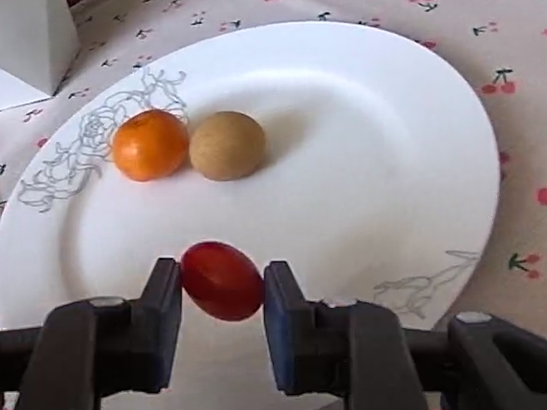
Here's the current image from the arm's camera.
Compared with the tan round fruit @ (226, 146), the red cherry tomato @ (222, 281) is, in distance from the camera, closer.
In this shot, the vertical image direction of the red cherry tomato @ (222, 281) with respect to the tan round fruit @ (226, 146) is down.
